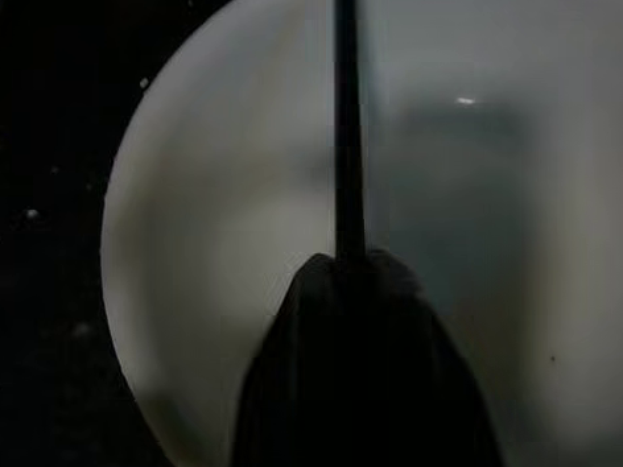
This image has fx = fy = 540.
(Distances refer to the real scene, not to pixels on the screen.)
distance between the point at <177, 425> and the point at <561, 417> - 0.090m.
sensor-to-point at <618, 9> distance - 0.130m.
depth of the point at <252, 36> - 0.141m.
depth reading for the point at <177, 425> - 0.105m.
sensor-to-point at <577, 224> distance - 0.146m.
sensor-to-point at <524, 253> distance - 0.147m.
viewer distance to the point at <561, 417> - 0.130m.
